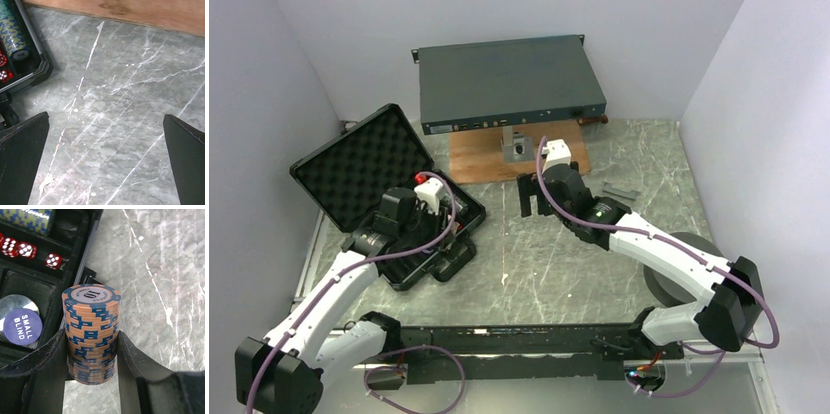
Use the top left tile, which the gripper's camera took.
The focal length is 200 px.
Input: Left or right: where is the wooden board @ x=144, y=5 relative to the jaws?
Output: right
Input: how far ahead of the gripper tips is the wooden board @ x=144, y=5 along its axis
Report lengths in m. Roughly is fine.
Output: approx. 0.28m
